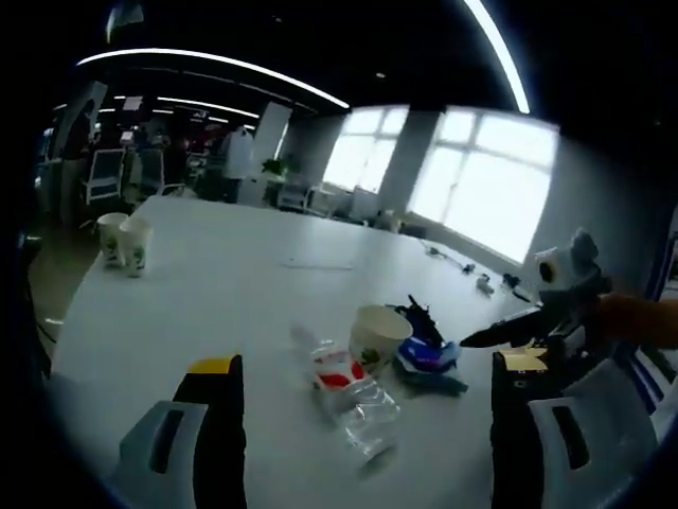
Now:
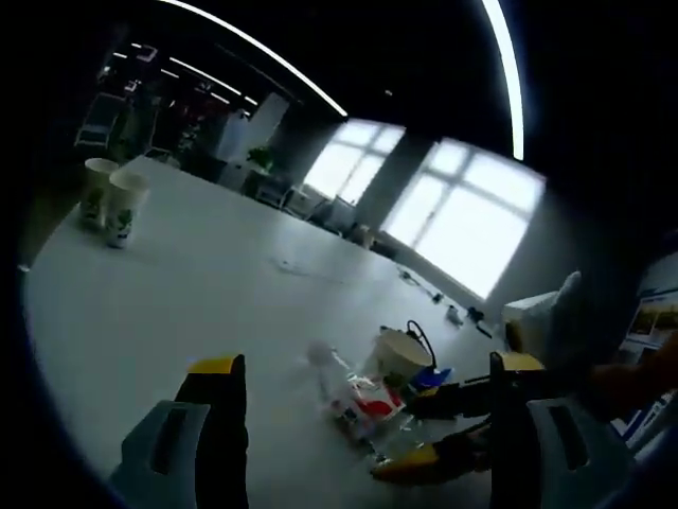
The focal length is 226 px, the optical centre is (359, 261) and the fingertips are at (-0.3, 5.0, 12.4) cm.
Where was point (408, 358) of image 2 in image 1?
[380, 333]
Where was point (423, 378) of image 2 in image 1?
[423, 353]
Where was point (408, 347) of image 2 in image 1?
[386, 322]
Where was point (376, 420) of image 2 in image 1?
[341, 394]
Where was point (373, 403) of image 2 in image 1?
[334, 377]
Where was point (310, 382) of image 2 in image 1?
[297, 364]
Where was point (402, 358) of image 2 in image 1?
[374, 334]
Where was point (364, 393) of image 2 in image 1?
[328, 369]
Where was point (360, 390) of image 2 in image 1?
[324, 366]
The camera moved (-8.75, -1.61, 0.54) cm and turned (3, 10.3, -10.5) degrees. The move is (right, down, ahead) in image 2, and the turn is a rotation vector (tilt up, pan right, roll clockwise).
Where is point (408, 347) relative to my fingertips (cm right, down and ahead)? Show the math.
Same point in image 1: (386, 322)
Lens distortion: small
Without the rotation = (386, 322) rotated by (-3, -10.3, 10.5) degrees = (333, 335)
Shift in x = 333 - 408 = -75 px
Pixels from centre = 333 - 359 = -26 px
Depth = (focal length * move right - pixels from centre * move ahead) / shift = (226 * (-8.75) - (-26) * 0.54) / (-75) = (-1977.5 - (-14.04)) / (-75) = -1963.46 / (-75) = 26.2 cm
Right of the camera: about 6.0 cm
Down from the camera: about 10.7 cm
Offset = (right, down, depth) - fingertips = (6.0, 10.7, 26.2) - (-0.3, 5.0, 12.4) = (6.3, 5.7, 13.8) cm
If I closed now, would that point be between the fingertips? no
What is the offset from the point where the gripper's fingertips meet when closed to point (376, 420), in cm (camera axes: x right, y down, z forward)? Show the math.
Same point in image 1: (341, 394)
Lens distortion: too large to triangulate
Estimated depth: about 15.6 cm
Right of the camera: about 1.4 cm
Down from the camera: about 13.5 cm
Offset = (right, down, depth) - fingertips = (1.4, 13.5, 15.6) - (-0.3, 5.0, 12.4) = (1.7, 8.5, 3.2) cm
If I closed now, would that point be between the fingertips? no
